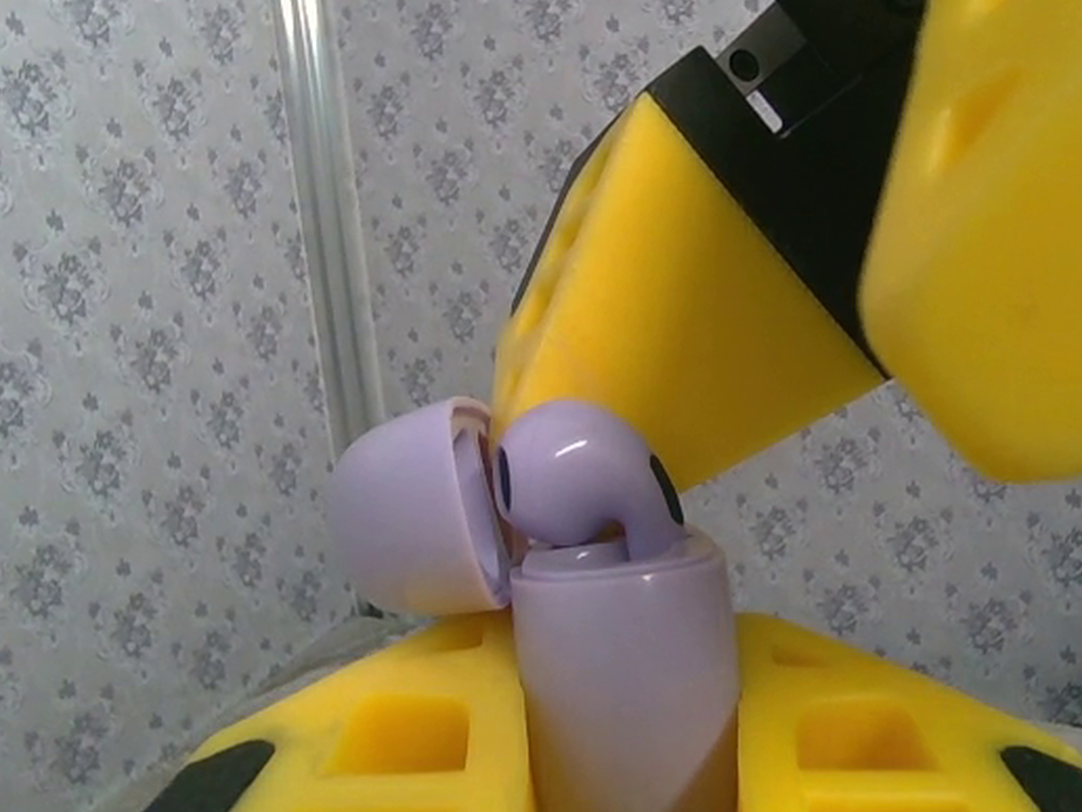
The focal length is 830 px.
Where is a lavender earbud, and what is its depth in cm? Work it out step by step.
Location: (577, 475)
Opposite edges: (496, 461), (674, 492)
Size in the image = sqrt((674 - 496)^2 + (492 - 461)^2) = 181 px
Actual size: about 1.6 cm
Depth = focal length * actual size / size in the image = 830 * 1.6 / 181 = 7.3 cm
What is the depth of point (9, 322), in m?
0.543
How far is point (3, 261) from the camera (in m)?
0.541
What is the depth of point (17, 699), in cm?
54.7
